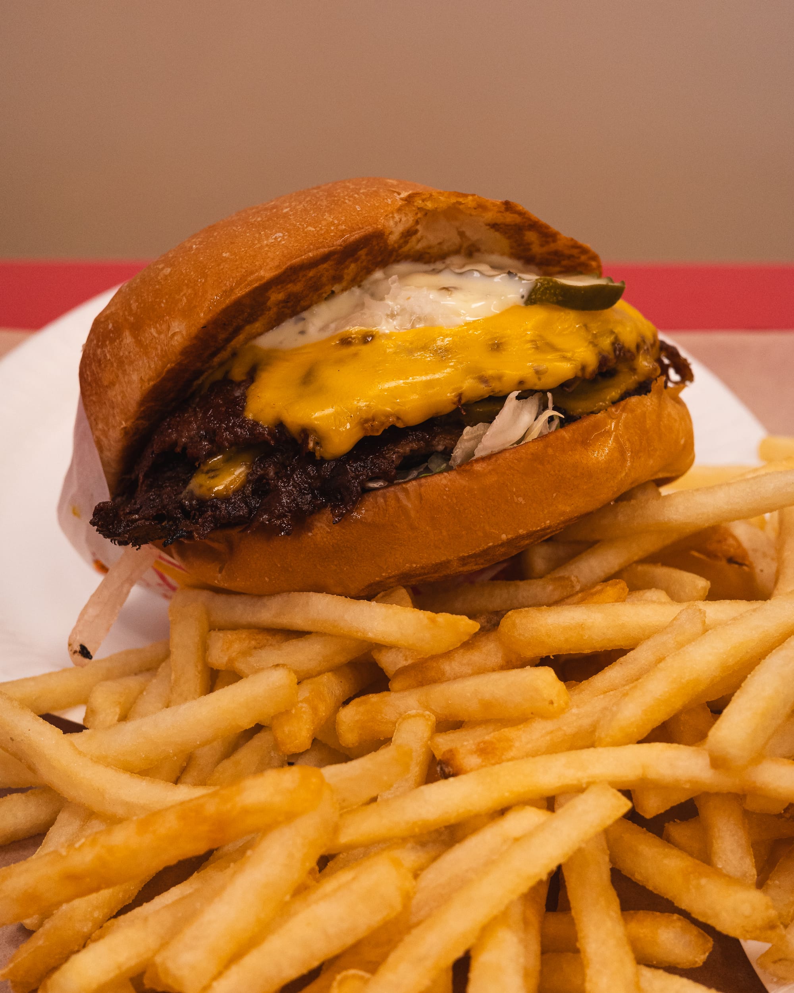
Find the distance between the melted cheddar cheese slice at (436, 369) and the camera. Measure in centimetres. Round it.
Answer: 22
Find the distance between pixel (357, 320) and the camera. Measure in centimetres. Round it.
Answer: 23
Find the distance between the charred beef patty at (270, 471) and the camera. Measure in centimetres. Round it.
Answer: 23
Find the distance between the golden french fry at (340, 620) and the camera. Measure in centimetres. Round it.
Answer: 21
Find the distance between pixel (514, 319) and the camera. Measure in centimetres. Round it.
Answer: 23
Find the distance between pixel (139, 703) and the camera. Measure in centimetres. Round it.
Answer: 23
